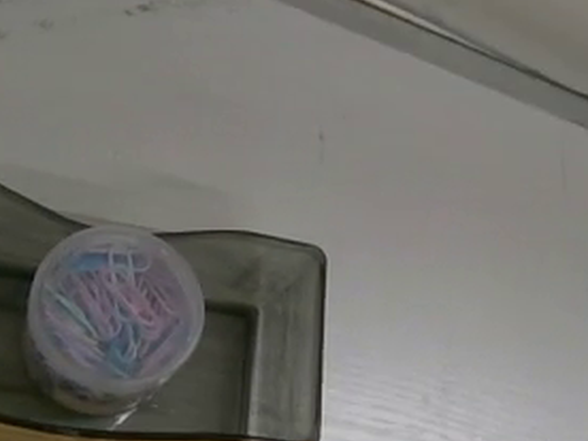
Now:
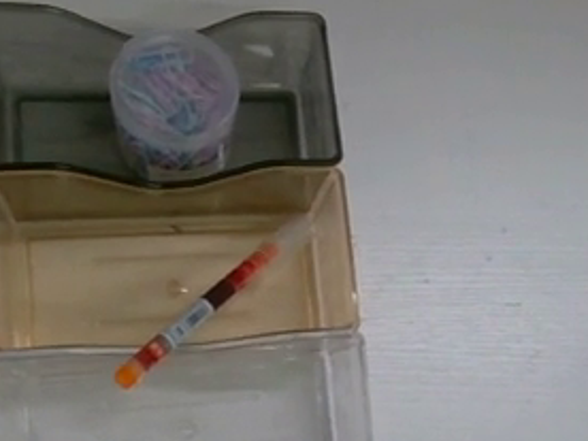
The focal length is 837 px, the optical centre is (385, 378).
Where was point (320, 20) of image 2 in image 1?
[320, 255]
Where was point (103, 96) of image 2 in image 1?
[17, 277]
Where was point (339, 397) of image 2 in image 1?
out of view
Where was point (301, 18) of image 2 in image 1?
[295, 248]
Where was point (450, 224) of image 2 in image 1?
out of view
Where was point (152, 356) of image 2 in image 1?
out of view
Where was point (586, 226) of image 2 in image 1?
out of view
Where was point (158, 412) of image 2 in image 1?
out of view
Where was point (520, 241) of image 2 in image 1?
out of view
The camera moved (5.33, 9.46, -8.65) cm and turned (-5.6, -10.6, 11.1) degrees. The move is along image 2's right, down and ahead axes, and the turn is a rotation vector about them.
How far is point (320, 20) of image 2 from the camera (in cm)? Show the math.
Match in image 1: (320, 255)
Lens distortion: small
Without the rotation = (320, 255) rotated by (5.6, 10.6, -11.1) degrees = (444, 170)
Disparity in y = 170 - 20 = 150 px
Pixels from centre = 170 - 378 = -208 px
Depth = (focal length * move down - pixels from centre * move ahead) / disparity = (837 * 9.46 - (-208) * (-8.65)) / 150 = (7918.02 - 1799.2) / 150 = 6118.82 / 150 = 40.8 cm
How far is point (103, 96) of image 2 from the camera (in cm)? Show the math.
Match in image 1: (17, 277)
Lens distortion: small
Without the rotation = (17, 277) rotated by (5.6, 10.6, -11.1) degrees = (166, 257)
Disparity in y = 257 - 96 = 161 px
Pixels from centre = 257 - 378 = -121 px
Depth = (focal length * move down - pixels from centre * move ahead) / disparity = (837 * 9.46 - (-121) * (-8.65)) / 161 = (7918.02 - 1046.65) / 161 = 6871.37 / 161 = 42.7 cm
